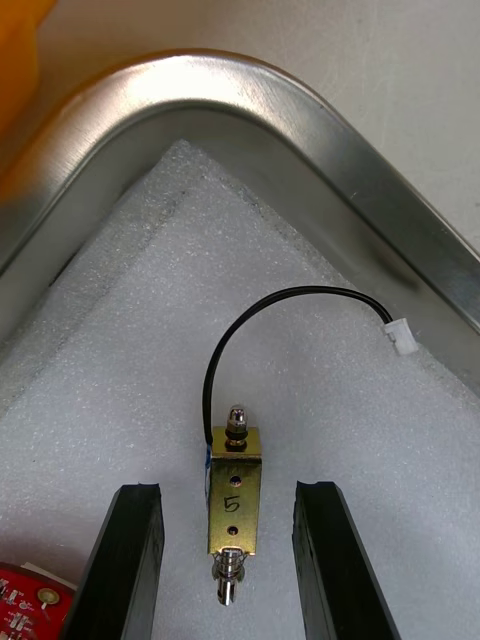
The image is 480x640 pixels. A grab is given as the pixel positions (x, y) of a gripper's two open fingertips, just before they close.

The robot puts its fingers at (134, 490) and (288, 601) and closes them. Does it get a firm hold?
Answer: Yes

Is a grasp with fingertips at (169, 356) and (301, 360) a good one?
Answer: No

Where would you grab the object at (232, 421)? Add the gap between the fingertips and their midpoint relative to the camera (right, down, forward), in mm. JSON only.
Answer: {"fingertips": [[168, 500], [292, 500]], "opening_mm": 37, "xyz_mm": [0, 56, 116]}

